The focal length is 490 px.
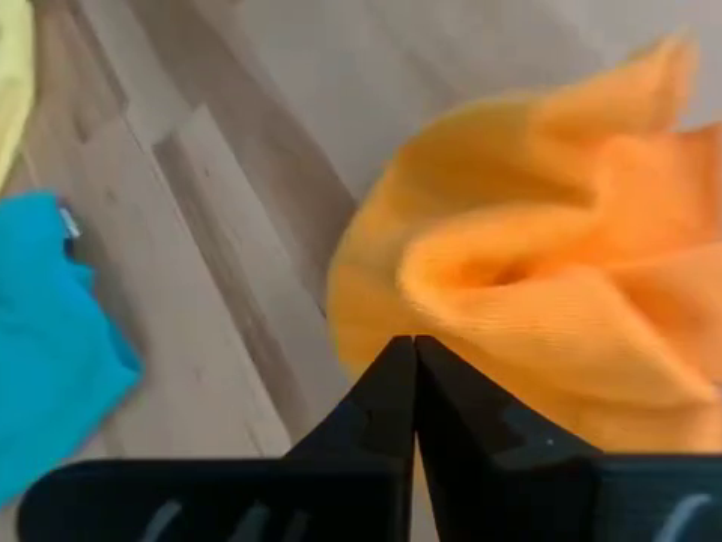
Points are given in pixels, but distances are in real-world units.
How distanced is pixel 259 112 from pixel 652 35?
8.03 inches

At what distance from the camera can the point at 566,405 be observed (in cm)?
17.0

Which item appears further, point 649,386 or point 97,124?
point 97,124

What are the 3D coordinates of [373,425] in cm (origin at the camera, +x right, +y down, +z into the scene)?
(0.2, 2.1, 6.5)

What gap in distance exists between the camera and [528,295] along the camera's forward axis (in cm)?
15.7

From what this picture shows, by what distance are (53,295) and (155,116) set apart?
0.12 meters

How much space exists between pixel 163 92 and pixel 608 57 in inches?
10.14

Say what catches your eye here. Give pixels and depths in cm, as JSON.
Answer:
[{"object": "orange towel", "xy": [485, 279], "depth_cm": 17.8}]

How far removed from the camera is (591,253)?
0.617ft

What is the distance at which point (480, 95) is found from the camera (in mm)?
242

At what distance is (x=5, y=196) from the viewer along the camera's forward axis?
33.8 centimetres

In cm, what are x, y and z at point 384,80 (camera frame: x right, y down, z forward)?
(1.3, -10.2, 26.2)

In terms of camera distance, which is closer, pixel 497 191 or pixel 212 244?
pixel 497 191

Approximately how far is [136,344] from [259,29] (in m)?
0.20

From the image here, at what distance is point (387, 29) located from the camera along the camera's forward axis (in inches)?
10.61

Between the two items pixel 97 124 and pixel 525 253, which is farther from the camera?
pixel 97 124

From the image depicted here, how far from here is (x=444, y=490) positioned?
0.259 ft

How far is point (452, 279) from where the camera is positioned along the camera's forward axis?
17.1cm
